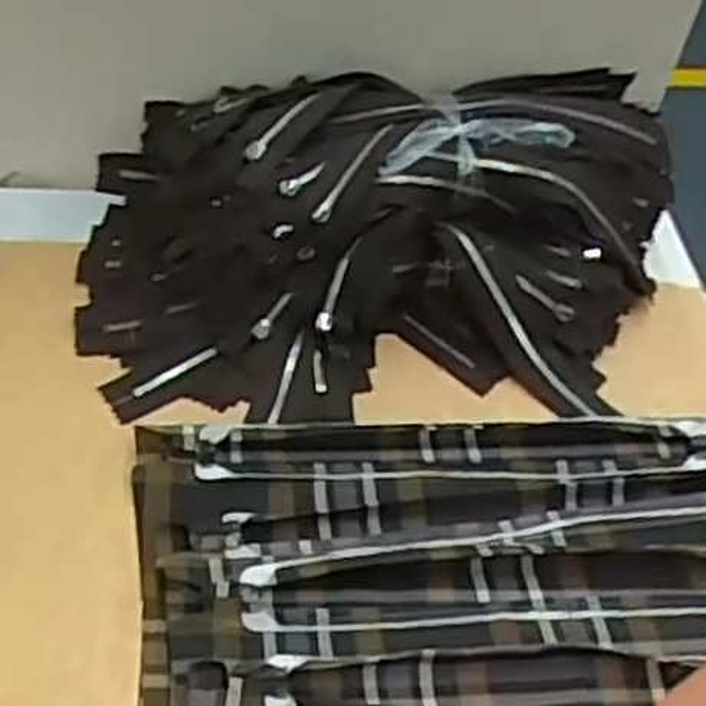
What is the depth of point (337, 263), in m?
0.57
